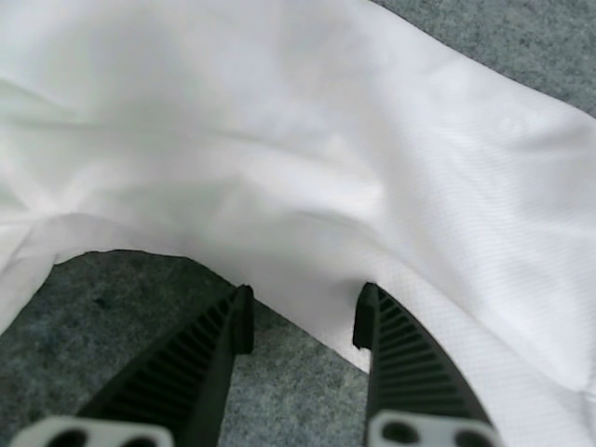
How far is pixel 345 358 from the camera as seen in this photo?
0.483 ft

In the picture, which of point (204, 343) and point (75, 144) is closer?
point (204, 343)

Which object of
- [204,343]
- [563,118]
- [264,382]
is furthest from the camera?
[563,118]

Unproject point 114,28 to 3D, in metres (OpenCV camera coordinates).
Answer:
(-0.071, -0.076, 0.169)

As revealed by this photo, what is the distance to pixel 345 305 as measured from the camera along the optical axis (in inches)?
5.95

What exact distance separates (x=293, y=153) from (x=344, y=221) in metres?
0.033

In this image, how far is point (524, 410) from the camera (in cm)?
15.1

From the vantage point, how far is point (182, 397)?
84 mm

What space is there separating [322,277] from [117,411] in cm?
8.7

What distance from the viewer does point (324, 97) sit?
0.172 metres

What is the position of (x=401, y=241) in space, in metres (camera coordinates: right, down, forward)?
(0.042, 0.009, 0.160)

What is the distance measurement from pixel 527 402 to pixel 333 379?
71 mm

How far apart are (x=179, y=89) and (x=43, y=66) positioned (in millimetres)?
52

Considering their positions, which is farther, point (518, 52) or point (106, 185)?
point (518, 52)

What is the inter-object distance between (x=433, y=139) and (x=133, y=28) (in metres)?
0.129

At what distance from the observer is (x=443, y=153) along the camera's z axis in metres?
0.171

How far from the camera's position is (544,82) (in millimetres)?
186

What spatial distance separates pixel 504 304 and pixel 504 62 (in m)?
0.105

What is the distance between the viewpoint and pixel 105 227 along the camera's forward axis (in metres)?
0.151

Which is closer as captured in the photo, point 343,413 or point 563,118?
point 343,413

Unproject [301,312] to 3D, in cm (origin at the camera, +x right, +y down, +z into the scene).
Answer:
(0.3, 3.3, 14.9)

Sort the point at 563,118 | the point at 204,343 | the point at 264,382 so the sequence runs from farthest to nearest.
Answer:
the point at 563,118 > the point at 264,382 > the point at 204,343

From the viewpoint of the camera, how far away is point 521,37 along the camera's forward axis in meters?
0.190
